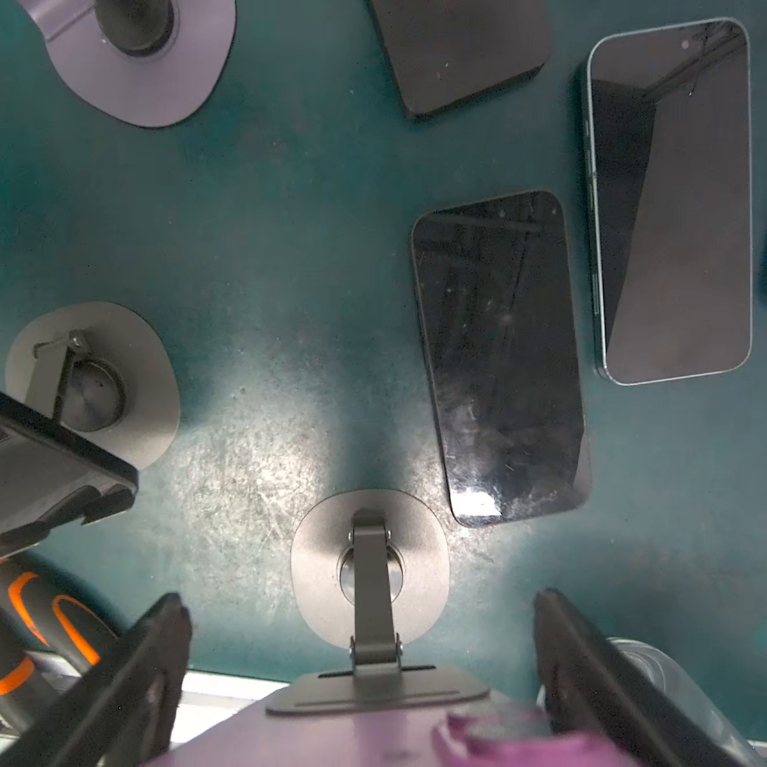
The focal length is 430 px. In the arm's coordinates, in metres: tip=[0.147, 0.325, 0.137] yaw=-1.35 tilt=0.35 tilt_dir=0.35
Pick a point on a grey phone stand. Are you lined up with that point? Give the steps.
Grey phone stand: at (368, 570)
Where the gripper would land: (363, 447)
Offset right in the image ≈ 0.003 m
Offset up in the image ≈ -0.044 m
Image right, in the arm's axes = (cos(yaw), sin(yaw)) = (cos(-1.35), sin(-1.35)) = (0.219, -0.976)
Image up, in the arm's axes = (-sin(yaw), cos(yaw)) = (0.976, 0.219)
Move = offset right * image right + offset up * image up = 0.003 * (0.219, -0.976) + (-0.044) * (0.976, 0.219) = (-0.042, -0.013) m
Goal = tip + move = (0.147, 0.325) + (-0.042, -0.013) = (0.105, 0.312) m
Distance to move = sqrt((-0.042)^2 + (-0.013)^2) = 0.044 m
Lined up (within 0.02 m)? 0.044 >= 0.02, so no
